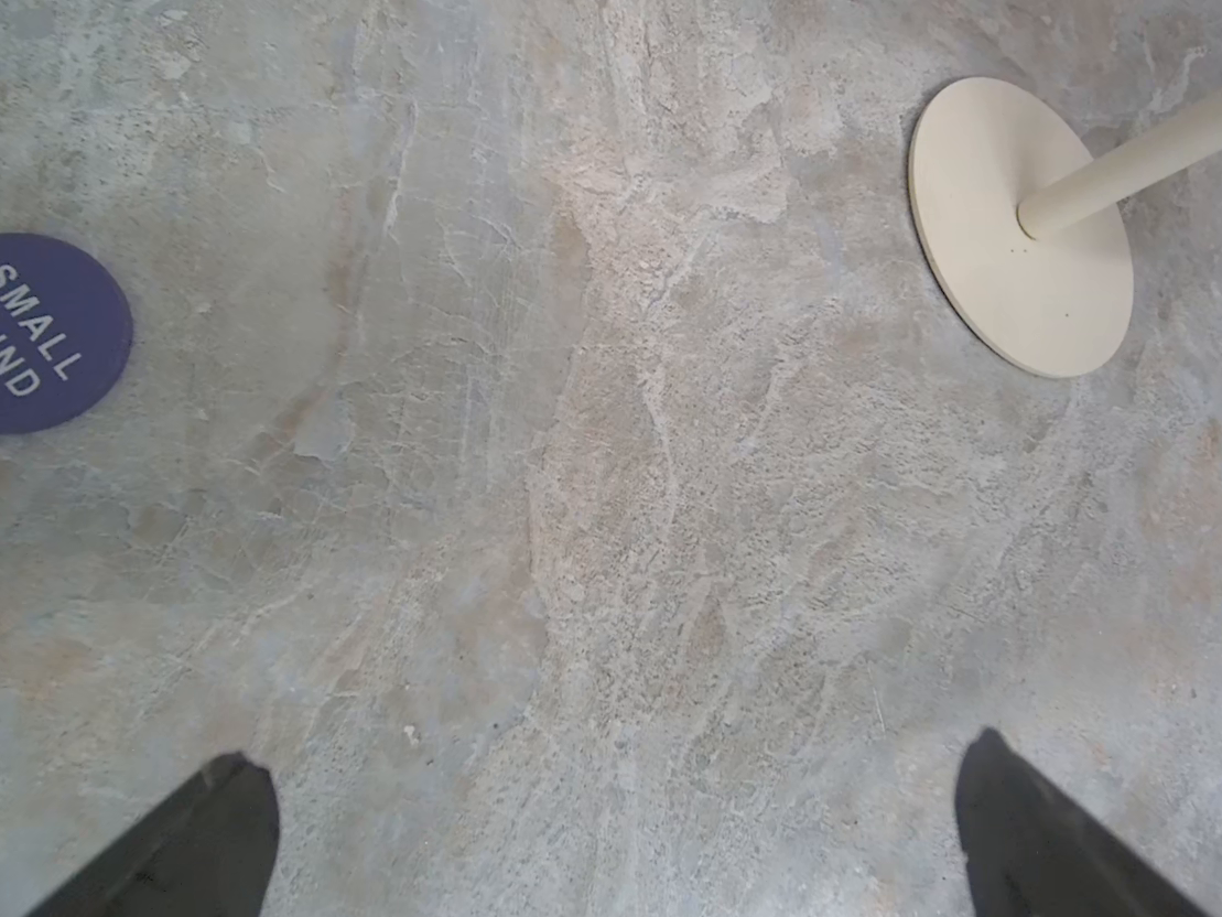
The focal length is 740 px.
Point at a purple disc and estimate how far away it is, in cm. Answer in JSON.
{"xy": [11, 333], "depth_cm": 17.9}
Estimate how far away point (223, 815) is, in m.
0.082
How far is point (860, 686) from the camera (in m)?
0.248
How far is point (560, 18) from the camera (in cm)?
27.0
